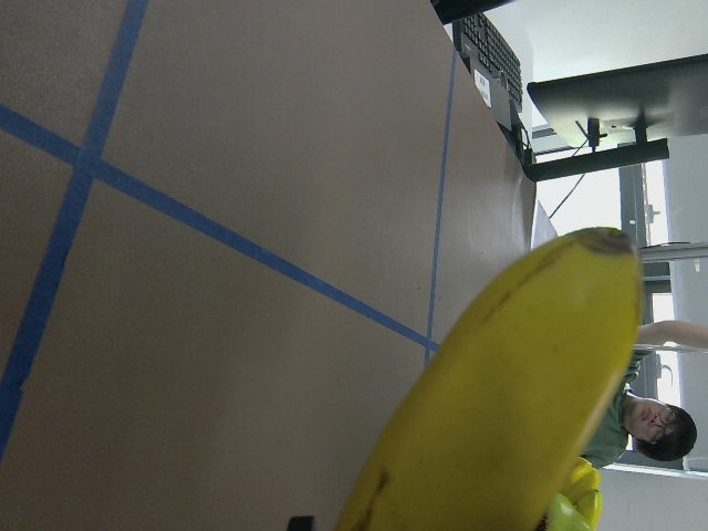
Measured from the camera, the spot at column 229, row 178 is 32 cm away.
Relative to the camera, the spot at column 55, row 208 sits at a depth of 23 cm.
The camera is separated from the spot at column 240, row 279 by 32 cm.
